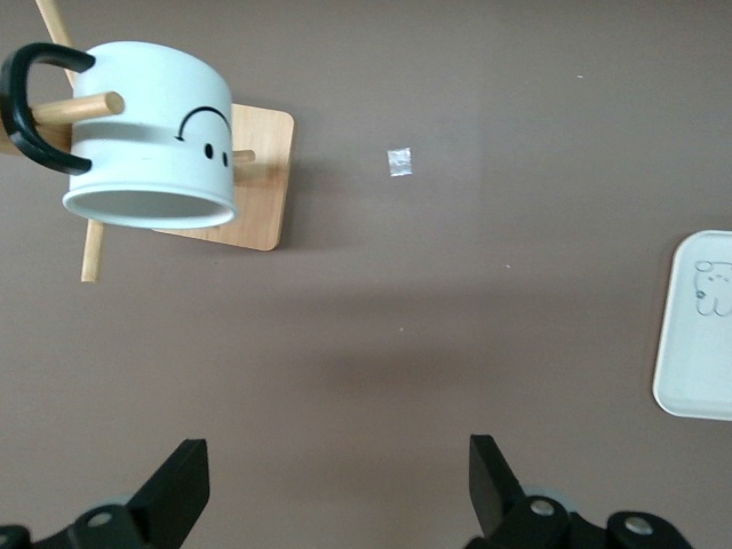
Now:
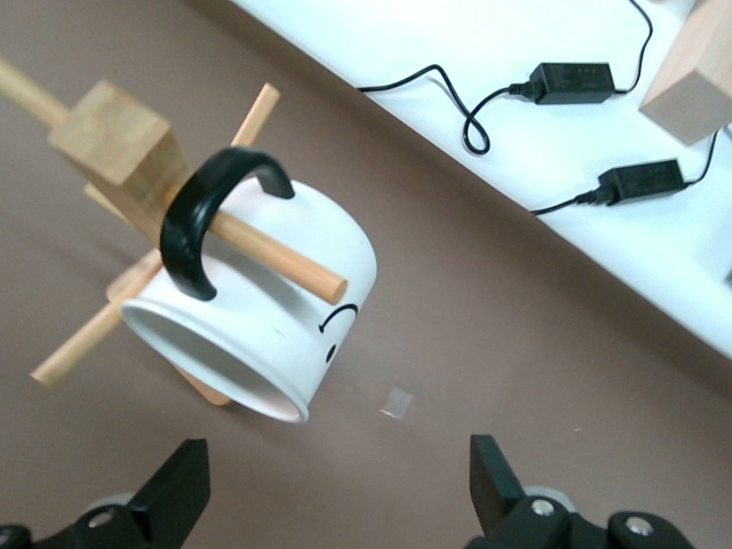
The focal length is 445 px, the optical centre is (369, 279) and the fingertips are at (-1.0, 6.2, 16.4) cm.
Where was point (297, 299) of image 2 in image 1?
[144, 129]
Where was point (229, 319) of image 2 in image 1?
[111, 171]
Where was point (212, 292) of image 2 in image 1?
[86, 162]
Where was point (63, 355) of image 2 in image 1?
[89, 258]
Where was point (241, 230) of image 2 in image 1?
[46, 109]
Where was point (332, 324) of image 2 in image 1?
[189, 130]
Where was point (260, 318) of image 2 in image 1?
[127, 157]
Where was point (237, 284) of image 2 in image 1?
[99, 146]
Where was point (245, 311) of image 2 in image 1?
[114, 159]
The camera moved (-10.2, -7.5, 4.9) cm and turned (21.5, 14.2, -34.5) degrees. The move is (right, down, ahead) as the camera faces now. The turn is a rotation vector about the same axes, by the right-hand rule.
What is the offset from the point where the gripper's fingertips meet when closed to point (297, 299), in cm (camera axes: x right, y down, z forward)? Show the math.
In image 1: (144, 129)
Lens distortion: small
With the camera's turn undone = (144, 129) rotated by (-21.5, -14.2, 34.5) degrees = (112, 150)
Parallax in x = 112 − 297 = -185 px
Pixels from centre = 112 − 369 = -257 px
Depth = (focal length × move right − pixels from centre × move ahead) / parallax = (445 × (-10.2) − (-257) × 4.9) / (-185) = (-4539 − (-1259.3)) / (-185) = -3279.7 / (-185) = 17.7 cm
Right of the camera = (x − centre x) × depth / focal length = (297 − 369) × 17.7 / 445 = -2.9 cm
Down from the camera = (y − centre y) × depth / focal length = (299 − 279) × 17.7 / 445 = 0.8 cm
From the fingertips = (right, down, depth) − fingertips = (-2.9, 0.8, 17.7) − (-1.0, 6.2, 16.4) = (-1.9, -5.4, 1.3) cm
Between the fingers? no
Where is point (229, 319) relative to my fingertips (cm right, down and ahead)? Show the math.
In image 1: (111, 171)
Lens distortion: small
With the camera's turn undone = (111, 171) rotated by (-21.5, -14.2, 34.5) degrees = (49, 156)
Parallax in x = 49 − 229 = -180 px
Pixels from centre = 49 − 369 = -320 px
Depth = (focal length × move right − pixels from centre × move ahead) / parallax = (445 × (-10.2) − (-320) × 4.9) / (-180) = (-4539 − (-1568)) / (-180) = -2971 / (-180) = 16.5 cm
Right of the camera = (x − centre x) × depth / focal length = (229 − 369) × 16.5 / 445 = -5.2 cm
Down from the camera = (y − centre y) × depth / focal length = (319 − 279) × 16.5 / 445 = 1.5 cm
From the fingertips = (right, down, depth) − fingertips = (-5.2, 1.5, 16.5) − (-1.0, 6.2, 16.4) = (-4.2, -4.7, 0.1) cm
Between the fingers? no
